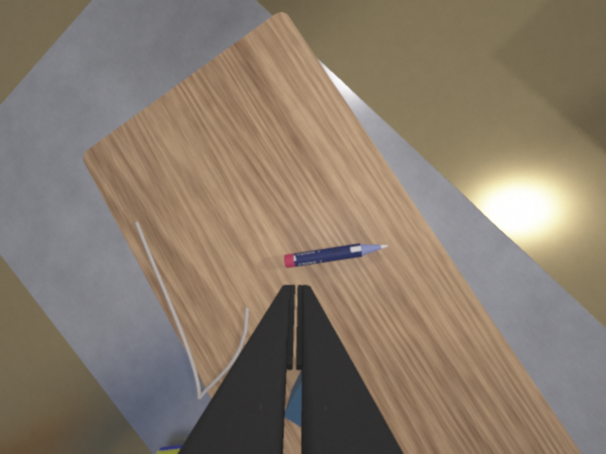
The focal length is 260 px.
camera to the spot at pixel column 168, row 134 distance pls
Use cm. About 38.9 cm from the camera.
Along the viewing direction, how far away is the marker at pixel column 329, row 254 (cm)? Close to 33.6 cm.
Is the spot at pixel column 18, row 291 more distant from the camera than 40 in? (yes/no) yes
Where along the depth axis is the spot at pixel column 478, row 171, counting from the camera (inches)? Somewhere near 47.4 in.
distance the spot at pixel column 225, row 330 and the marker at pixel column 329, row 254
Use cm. Best guess: 18.4 cm.
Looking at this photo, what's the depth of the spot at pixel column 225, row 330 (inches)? Depth: 14.5 in.
